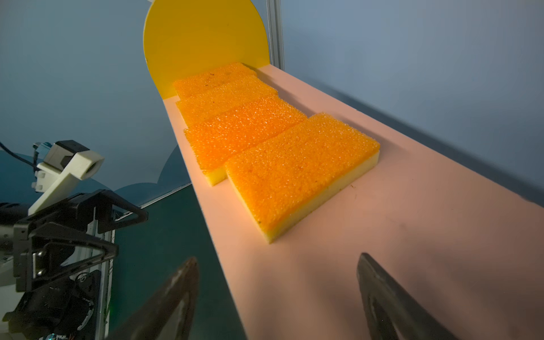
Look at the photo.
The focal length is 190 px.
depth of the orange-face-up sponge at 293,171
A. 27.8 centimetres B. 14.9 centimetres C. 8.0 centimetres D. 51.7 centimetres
B.
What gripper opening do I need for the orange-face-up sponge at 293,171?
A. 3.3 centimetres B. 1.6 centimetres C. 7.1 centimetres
C.
